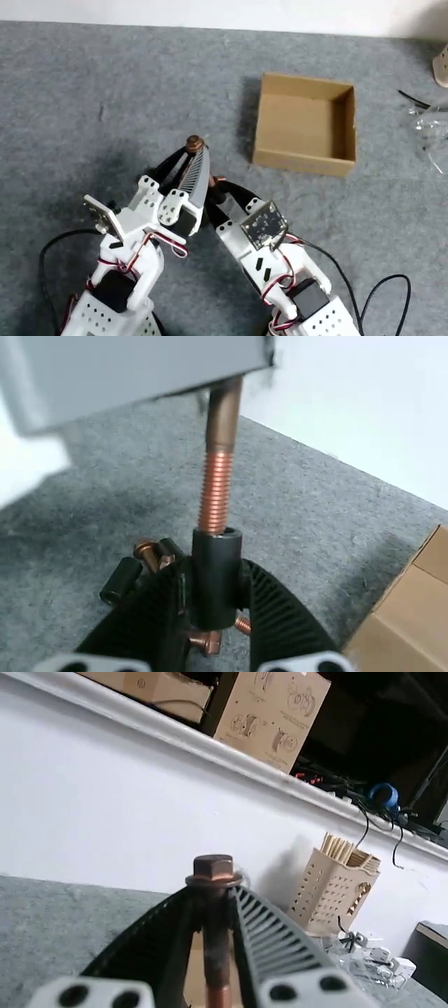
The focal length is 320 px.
From the viewpoint of this photo, the copper bolt @ <212, 872> is 115 mm away.
The surface at <433, 906> appears at a camera distance of 959 mm.
Between the surface at <216, 775> and the surface at <367, 735>, the one lying at greater depth is the surface at <367, 735>.
The camera is separated from the surface at <63, 996> by 73 mm.
The direct distance between the copper bolt @ <212, 872> and the surface at <216, 775> works out to 418 mm.
The straight-line distance between the surface at <405, 724> and the surface at <413, 683> is 101 mm.
